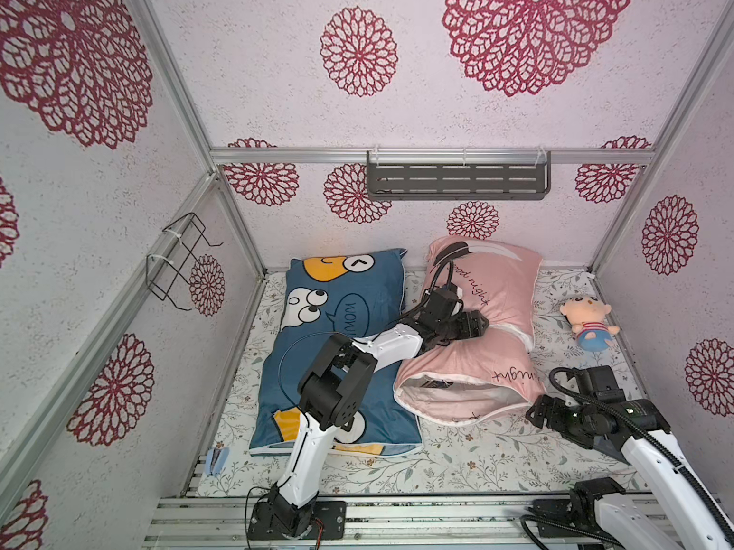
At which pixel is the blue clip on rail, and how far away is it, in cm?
(216, 458), 82.1 cm
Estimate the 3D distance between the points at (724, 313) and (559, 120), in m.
0.593
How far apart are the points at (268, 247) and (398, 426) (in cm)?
75.8
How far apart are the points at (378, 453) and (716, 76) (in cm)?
114.9
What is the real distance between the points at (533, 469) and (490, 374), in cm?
24.6
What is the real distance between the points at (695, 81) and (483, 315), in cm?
71.9
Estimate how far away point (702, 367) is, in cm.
83.3
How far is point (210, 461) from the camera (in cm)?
81.1
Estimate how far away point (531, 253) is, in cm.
119.5
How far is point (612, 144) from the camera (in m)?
0.948
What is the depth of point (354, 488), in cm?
80.1
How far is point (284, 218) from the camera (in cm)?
112.4
